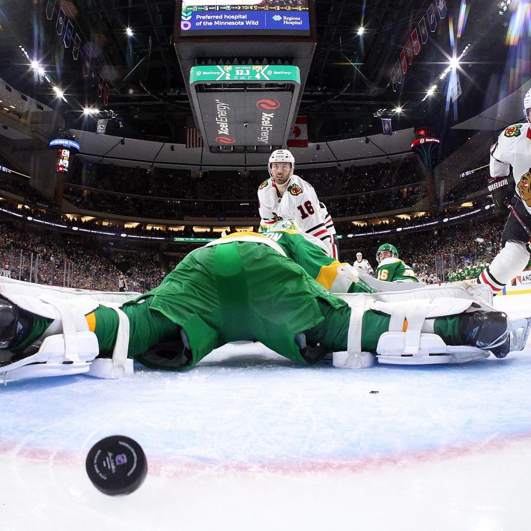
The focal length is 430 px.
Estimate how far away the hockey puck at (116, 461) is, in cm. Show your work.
Opposite edges: (85, 465), (147, 465)
Real span ≈ 8.7 cm
Span in the image = 147 − 85 = 62 px
Depth = focal length × real span ÷ span in the image = 430 × 8.7 ÷ 62 = 60.3 cm
